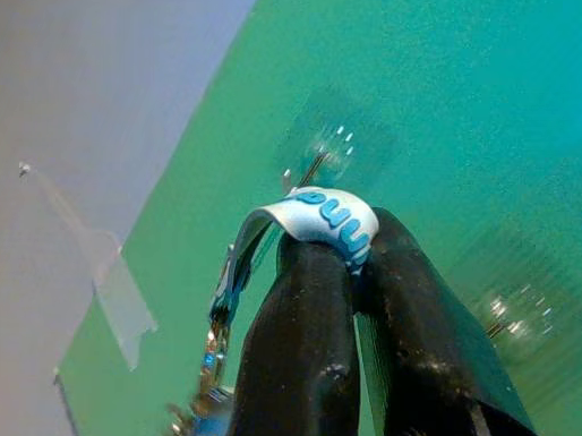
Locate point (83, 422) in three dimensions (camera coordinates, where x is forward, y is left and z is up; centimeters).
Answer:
(36.3, 16.1, -15.9)

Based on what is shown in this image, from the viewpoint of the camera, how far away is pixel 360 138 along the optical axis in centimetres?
19.7

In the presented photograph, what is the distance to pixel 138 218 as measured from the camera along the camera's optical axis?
0.32 metres

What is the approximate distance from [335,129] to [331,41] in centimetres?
4.2

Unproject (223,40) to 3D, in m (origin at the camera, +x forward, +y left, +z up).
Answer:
(0.264, 0.039, 0.104)

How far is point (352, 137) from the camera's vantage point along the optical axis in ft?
0.65

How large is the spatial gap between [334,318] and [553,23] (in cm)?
14.2

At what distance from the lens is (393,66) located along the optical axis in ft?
0.61

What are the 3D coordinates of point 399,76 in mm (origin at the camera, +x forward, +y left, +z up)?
(185, -45, 59)

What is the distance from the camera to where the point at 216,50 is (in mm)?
269

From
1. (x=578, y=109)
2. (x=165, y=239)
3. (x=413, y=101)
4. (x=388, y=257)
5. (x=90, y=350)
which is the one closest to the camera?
(x=388, y=257)

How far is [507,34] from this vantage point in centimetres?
15.7

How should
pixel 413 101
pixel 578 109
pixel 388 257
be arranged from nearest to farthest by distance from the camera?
pixel 388 257
pixel 578 109
pixel 413 101

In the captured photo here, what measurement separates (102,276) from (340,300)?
0.32 meters

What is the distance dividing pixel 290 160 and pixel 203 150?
7.1 centimetres

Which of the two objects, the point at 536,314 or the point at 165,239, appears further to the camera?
the point at 165,239

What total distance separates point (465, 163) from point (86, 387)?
33.3 centimetres

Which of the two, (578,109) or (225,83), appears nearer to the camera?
(578,109)

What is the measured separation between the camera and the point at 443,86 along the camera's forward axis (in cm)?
17.3

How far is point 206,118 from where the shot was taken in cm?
26.9

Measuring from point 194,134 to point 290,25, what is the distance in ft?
0.29

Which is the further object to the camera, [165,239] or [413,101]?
[165,239]

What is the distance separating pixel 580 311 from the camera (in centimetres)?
14.2
